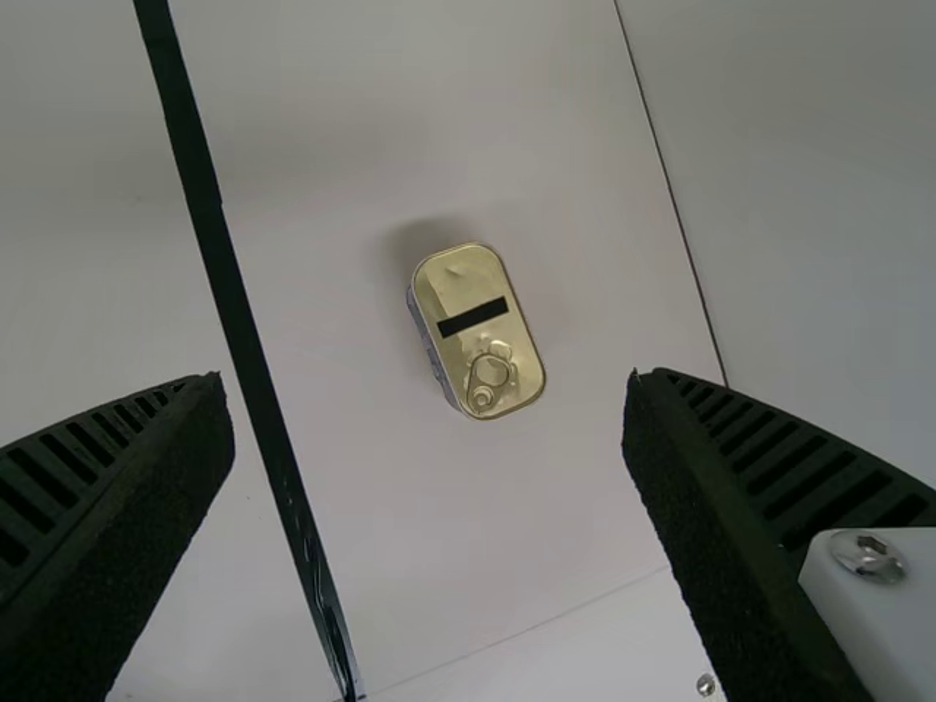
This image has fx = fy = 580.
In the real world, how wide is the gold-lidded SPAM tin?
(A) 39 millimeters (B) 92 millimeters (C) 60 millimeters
C
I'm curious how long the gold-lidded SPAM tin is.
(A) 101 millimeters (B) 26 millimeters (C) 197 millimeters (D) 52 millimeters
A
